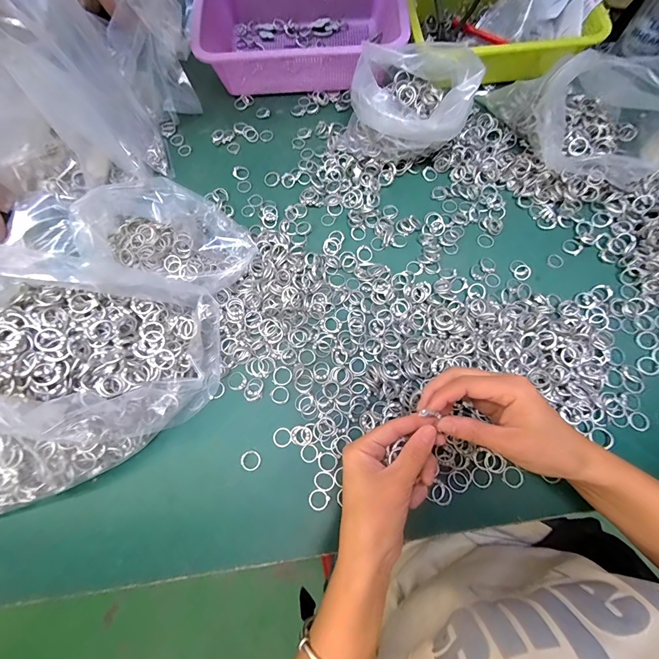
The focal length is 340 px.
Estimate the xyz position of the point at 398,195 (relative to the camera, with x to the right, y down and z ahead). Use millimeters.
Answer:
(96, -188, 479)

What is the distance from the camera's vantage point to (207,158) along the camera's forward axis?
50.9 centimetres

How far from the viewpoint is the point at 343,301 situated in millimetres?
421

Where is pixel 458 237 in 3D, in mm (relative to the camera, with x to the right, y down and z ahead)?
(169, -121, 450)

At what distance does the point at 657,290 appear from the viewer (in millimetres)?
412

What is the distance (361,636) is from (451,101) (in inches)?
20.09

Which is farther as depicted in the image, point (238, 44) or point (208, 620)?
point (208, 620)

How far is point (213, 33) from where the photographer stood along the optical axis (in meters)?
0.535

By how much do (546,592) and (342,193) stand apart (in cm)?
45.6

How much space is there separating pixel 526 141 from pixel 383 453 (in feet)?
1.581

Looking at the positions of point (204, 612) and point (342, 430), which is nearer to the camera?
point (342, 430)

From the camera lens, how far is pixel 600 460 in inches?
9.88

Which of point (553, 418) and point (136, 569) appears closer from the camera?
point (553, 418)

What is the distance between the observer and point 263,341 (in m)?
0.402

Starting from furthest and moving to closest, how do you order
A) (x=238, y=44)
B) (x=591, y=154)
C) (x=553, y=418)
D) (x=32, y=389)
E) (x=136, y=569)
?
(x=238, y=44)
(x=591, y=154)
(x=136, y=569)
(x=32, y=389)
(x=553, y=418)

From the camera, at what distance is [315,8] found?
25.87 inches

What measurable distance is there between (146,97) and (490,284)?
579 millimetres

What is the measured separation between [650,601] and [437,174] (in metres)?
0.475

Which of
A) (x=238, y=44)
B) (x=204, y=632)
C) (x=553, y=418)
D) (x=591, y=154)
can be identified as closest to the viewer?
(x=553, y=418)

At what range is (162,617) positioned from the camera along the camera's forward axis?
928 millimetres

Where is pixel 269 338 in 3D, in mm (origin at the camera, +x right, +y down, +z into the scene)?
(-70, 11, 404)

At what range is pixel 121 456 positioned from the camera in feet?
1.164

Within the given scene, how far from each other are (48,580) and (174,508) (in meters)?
0.130
